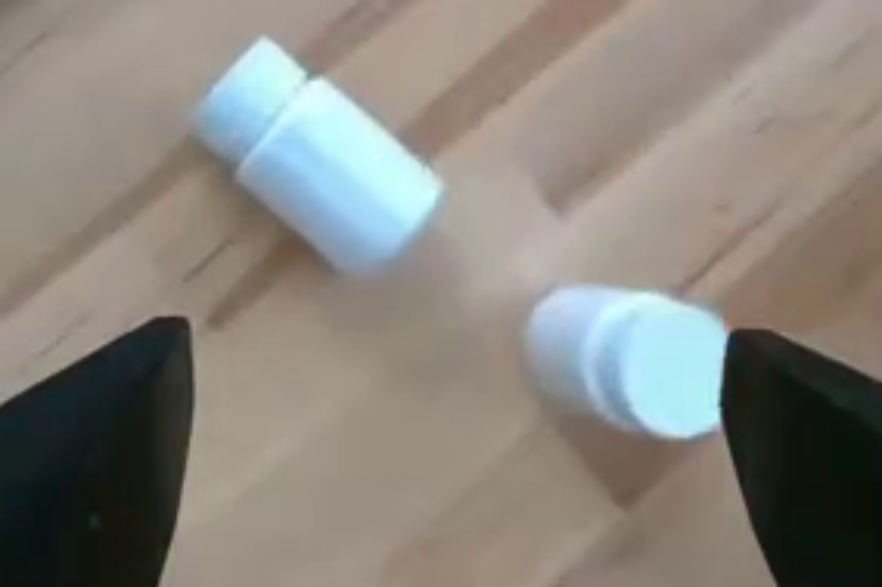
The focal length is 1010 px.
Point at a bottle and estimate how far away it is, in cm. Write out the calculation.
Location: (330, 169)
Endpoints: (222, 77), (411, 242)
Span in the image = sqrt((411 - 222)^2 + (242 - 77)^2) = 251 px
Physical span ≈ 7.0 cm
Depth = focal length * physical span / span in the image = 1010 * 7.0 / 251 = 28.2 cm
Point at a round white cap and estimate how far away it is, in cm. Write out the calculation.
Location: (240, 107)
Endpoints: (209, 148), (285, 53)
Span in the image = sqrt((285 - 209)^2 + (148 - 53)^2) = 122 px
Physical span ≈ 3.5 cm
Depth = focal length * physical span / span in the image = 1010 * 3.5 / 122 = 29.0 cm
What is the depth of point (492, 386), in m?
0.331
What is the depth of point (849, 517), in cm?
8.4
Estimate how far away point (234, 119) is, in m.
0.282
